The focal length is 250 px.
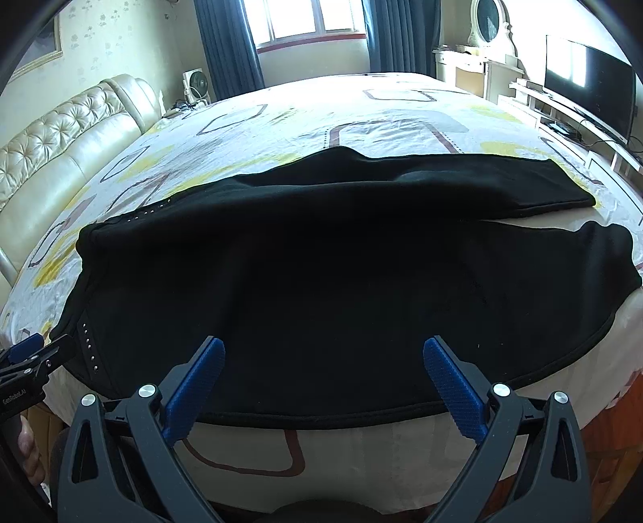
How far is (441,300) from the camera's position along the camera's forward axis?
0.162 meters

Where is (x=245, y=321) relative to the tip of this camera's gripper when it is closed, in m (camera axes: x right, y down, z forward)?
(-0.057, 0.000, 0.039)

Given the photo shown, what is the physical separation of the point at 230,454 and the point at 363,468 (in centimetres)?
8.2

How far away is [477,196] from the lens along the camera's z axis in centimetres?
20.5

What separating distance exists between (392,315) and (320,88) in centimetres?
103.2

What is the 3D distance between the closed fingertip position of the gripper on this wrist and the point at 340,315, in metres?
0.039

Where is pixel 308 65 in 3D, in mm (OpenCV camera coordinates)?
(-182, -2380, 2125)

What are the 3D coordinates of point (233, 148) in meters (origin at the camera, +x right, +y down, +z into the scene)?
(-0.188, -0.255, 0.443)

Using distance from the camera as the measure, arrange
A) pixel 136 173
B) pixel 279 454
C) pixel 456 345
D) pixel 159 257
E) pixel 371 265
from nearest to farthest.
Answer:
1. pixel 279 454
2. pixel 456 345
3. pixel 371 265
4. pixel 159 257
5. pixel 136 173

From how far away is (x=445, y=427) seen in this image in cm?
11.1

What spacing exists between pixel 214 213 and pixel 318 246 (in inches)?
4.24

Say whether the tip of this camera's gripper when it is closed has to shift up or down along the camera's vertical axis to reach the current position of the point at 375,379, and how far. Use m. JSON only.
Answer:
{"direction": "down", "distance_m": 0.028}

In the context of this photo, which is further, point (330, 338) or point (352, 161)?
point (352, 161)

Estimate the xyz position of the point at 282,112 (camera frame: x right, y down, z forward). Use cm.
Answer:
(-11.8, -44.8, 58.9)

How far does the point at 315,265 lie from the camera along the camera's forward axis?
7.61 inches

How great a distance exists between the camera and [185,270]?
0.209 meters

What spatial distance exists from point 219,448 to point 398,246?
20.4 centimetres

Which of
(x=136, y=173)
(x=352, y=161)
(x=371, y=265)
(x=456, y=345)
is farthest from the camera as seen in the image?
(x=136, y=173)

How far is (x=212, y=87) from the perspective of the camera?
213.3 cm

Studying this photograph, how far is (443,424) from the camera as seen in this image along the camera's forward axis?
0.368 ft

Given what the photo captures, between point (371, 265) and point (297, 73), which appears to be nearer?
point (371, 265)

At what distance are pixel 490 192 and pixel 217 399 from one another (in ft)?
0.999

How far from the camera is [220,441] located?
0.121m

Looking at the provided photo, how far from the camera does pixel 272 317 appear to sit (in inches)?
6.67

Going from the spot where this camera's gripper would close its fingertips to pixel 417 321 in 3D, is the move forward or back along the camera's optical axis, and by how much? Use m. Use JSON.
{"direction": "forward", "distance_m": 0.025}

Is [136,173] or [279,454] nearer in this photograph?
[279,454]

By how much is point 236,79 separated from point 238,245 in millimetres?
2994
